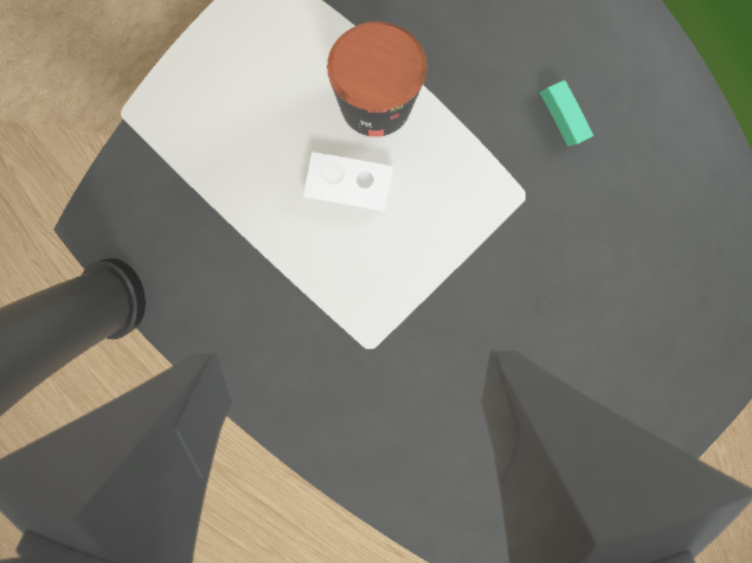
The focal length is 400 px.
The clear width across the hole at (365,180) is 16 mm.
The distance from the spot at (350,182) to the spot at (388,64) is 131 mm.
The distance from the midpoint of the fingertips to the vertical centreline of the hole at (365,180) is 61 mm.
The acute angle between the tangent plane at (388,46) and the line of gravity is 90 deg.
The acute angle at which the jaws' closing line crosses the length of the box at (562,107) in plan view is 61 deg.
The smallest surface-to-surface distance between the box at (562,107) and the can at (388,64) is 132 mm.
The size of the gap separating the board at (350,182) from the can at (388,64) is 25 mm.
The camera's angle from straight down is 12 deg.
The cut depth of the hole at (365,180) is 11 mm.
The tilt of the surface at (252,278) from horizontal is 0 deg.
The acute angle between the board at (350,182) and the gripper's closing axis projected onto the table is 12 deg.
